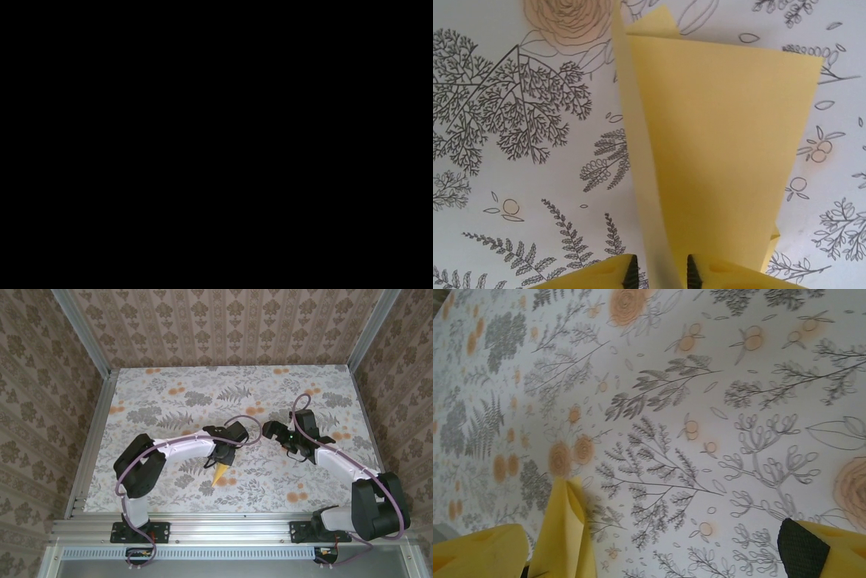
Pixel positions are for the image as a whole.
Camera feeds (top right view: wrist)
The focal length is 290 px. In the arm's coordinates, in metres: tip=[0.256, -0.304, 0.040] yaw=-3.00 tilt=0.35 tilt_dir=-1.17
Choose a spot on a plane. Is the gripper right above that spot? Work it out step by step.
Plane: pixel (729, 131)
Spot straight below the gripper: (667, 238)
Offset right in the image ≈ 0.023 m
Offset up in the image ≈ 0.043 m
Image right, in the arm's axes = (cos(yaw), sin(yaw)) = (cos(-3.00), sin(-3.00)) = (-0.990, -0.141)
Image up, in the arm's axes = (-sin(yaw), cos(yaw)) = (0.141, -0.990)
Move = offset right × image right + offset up × image up = 0.023 × (-0.990, -0.141) + 0.043 × (0.141, -0.990) = (-0.017, -0.046) m
Goal = tip + move = (0.256, -0.304) + (-0.017, -0.046) = (0.239, -0.350) m
Length of the move = √((-0.017)² + (-0.046)²) = 0.049 m
Lined up (within 0.02 m)? 0.049 ≥ 0.02, so no
